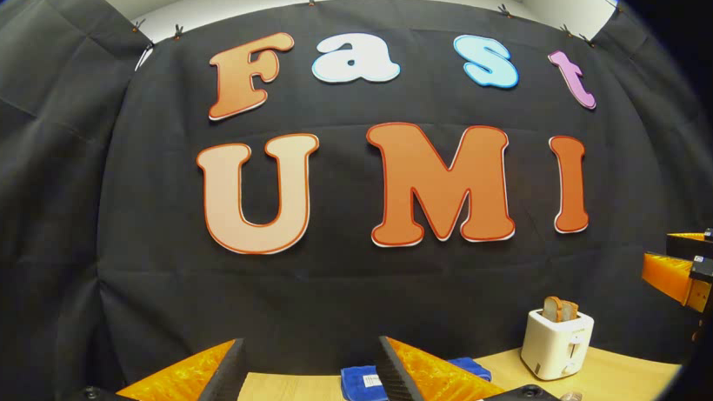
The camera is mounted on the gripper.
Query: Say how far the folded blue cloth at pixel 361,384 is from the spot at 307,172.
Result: about 0.584 m
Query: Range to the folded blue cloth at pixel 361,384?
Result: about 0.516 m
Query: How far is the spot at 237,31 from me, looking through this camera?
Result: about 0.718 m
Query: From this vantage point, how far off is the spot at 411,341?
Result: about 0.580 m
